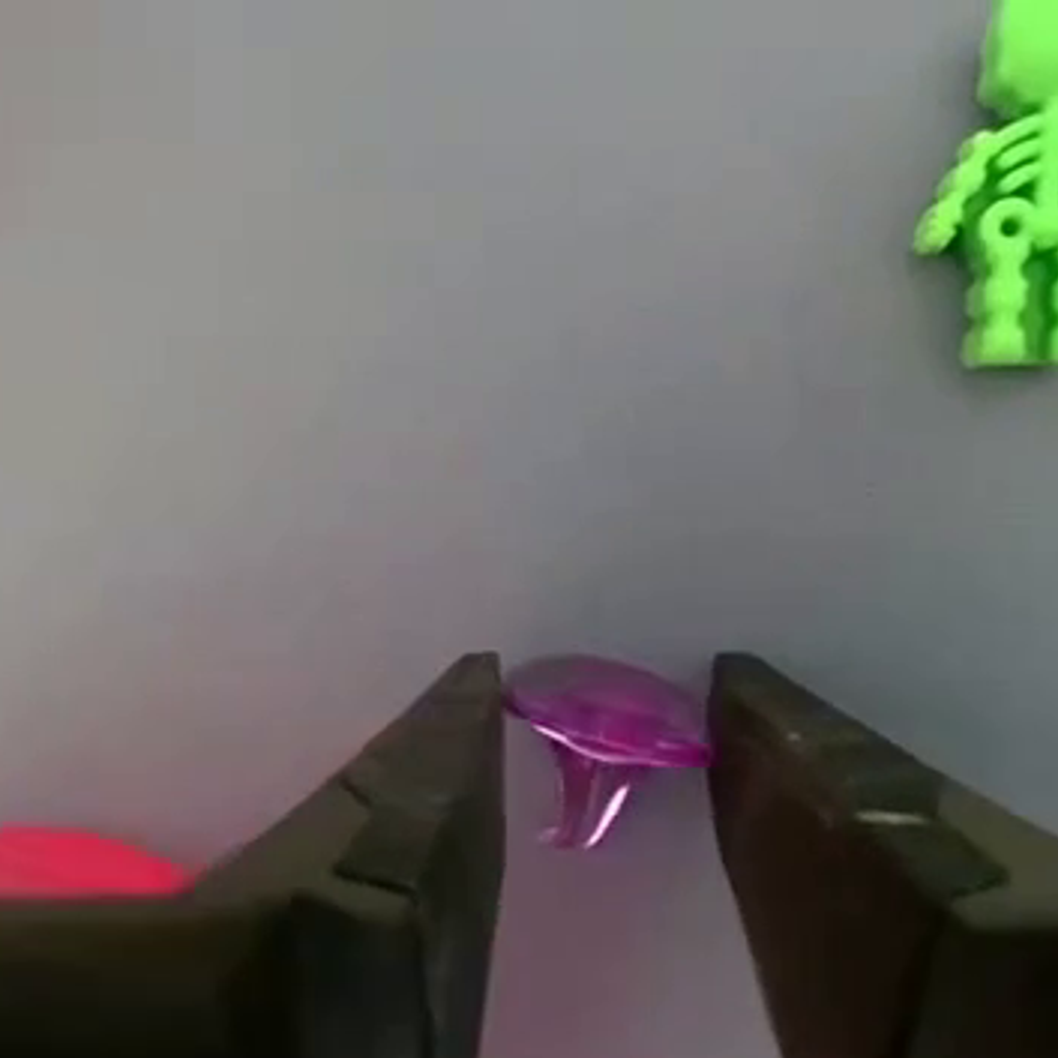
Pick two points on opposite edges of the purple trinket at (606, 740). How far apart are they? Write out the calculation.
Physical size ≈ 1.7 cm
Opposite edges: (552, 756), (702, 714)
Size in the image = √((702 − 552)² + (756 − 714)²) = 156 px
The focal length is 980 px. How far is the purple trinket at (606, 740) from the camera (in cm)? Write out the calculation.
Depth = focal length × physical size ÷ size in the image = 980 × 1.7 ÷ 156 = 10.7 cm
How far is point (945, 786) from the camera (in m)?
0.071
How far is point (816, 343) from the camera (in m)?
0.098
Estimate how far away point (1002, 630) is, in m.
0.097
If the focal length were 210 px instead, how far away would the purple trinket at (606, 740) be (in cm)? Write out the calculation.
Depth = focal length × physical size ÷ size in the image = 210 × 1.7 ÷ 156 = 2.3 cm
